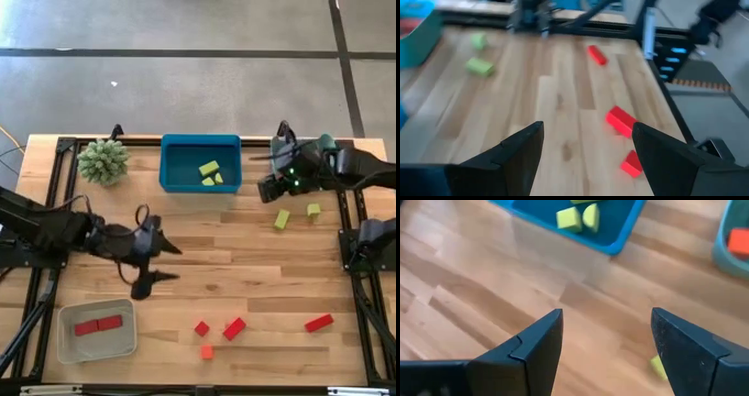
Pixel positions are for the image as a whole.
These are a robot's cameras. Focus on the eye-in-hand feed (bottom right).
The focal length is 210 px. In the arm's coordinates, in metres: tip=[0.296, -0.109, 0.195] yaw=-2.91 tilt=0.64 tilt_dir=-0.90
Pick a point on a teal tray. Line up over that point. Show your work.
Teal tray: pixel (728, 258)
Spot straight below the gripper: (640, 322)
Offset right in the image ≈ 0.097 m
Offset up in the image ≈ 0.063 m
Image right, in the arm's axes = (cos(yaw), sin(yaw)) = (cos(-2.91), sin(-2.91)) = (-0.973, -0.230)
Image up, in the arm's axes = (-sin(yaw), cos(yaw)) = (0.230, -0.973)
Move = offset right × image right + offset up × image up = 0.097 × (-0.973, -0.230) + 0.063 × (0.230, -0.973) = (-0.080, -0.084) m
Goal = tip + move = (0.296, -0.109) + (-0.080, -0.084) = (0.216, -0.193) m
Length of the move = √((-0.080)² + (-0.084)²) = 0.116 m
Already lined up (within 0.02 m)? 0.116 ≥ 0.02, so no
